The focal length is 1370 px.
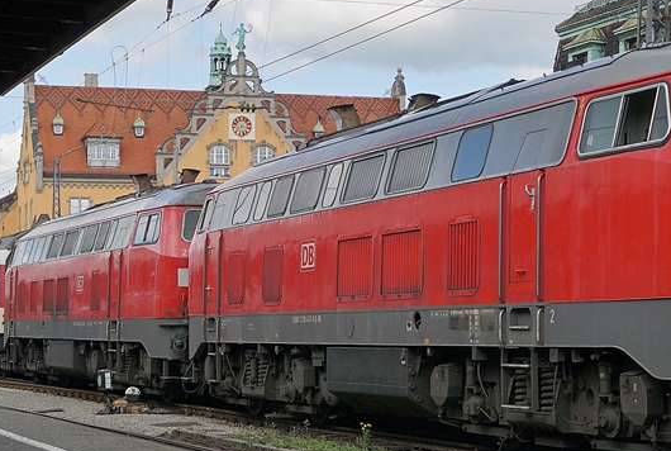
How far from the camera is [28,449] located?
48.5 ft

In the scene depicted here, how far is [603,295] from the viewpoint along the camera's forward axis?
11.1 m

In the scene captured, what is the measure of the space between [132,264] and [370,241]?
10.3m

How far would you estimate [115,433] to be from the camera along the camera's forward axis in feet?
55.5

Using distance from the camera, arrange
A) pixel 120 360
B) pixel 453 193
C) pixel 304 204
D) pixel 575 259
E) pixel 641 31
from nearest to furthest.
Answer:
pixel 575 259
pixel 453 193
pixel 304 204
pixel 641 31
pixel 120 360

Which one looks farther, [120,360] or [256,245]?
[120,360]

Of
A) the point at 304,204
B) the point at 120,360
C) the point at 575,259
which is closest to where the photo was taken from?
the point at 575,259

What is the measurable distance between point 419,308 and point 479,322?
1.25m

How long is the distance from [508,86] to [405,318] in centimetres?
274

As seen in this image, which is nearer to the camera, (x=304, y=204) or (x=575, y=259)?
(x=575, y=259)

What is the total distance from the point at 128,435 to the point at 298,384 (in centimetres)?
222

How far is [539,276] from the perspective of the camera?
39.4 feet

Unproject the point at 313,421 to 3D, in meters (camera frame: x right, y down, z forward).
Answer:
(-0.28, 2.57, 18.20)

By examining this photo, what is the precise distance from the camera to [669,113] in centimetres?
1075

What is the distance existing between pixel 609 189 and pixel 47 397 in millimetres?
17562

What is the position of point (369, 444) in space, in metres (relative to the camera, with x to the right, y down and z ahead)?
(0.37, 2.34, 14.83)

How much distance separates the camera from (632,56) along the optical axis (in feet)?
37.4

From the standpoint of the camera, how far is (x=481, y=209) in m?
13.1

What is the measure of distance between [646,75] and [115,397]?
16.7 m

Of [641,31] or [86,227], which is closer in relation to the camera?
[641,31]

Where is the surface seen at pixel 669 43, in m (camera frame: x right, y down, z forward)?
(2.82, -1.54, 11.44)

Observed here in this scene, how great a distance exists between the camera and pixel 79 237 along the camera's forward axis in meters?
29.0

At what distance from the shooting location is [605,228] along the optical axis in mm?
11152
